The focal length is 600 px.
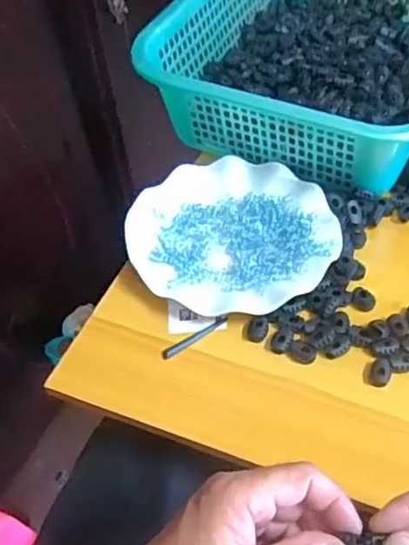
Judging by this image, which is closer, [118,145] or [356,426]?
[356,426]

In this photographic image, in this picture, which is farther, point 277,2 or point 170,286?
point 277,2

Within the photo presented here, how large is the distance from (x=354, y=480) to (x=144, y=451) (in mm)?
175

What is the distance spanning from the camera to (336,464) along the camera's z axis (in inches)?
16.71

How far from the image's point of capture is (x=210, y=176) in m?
0.601

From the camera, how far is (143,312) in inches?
20.45

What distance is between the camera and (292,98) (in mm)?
640

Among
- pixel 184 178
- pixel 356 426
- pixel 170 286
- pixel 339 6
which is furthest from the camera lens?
pixel 339 6

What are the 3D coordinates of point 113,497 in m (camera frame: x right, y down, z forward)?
(-0.074, 0.182, 0.473)

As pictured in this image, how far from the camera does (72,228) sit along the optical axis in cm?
87.1

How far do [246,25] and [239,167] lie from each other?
24.2 centimetres

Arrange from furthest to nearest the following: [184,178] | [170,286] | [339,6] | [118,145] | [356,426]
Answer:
[118,145]
[339,6]
[184,178]
[170,286]
[356,426]

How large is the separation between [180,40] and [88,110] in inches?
8.43

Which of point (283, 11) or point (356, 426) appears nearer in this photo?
point (356, 426)

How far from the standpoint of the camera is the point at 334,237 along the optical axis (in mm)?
527

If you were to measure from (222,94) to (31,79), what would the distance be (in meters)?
0.274

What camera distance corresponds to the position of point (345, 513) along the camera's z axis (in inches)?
12.19

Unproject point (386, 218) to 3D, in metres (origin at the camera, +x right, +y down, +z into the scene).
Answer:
(0.174, -0.051, 0.569)

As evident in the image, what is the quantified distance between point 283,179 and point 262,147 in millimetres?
40

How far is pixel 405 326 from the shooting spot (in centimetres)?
48.2

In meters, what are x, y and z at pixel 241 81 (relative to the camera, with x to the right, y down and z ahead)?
(0.042, -0.206, 0.686)

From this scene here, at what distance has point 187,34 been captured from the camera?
664mm

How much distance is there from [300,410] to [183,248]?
0.184m
